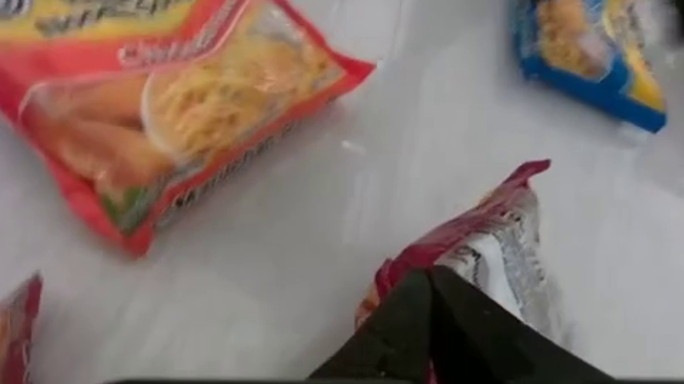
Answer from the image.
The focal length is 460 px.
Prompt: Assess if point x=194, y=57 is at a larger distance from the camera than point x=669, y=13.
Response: no

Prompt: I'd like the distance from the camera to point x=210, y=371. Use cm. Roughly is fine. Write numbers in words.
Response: sixteen centimetres

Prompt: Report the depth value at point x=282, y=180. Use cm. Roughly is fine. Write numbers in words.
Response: twenty-one centimetres

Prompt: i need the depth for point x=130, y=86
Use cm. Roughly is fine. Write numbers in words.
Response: seventeen centimetres

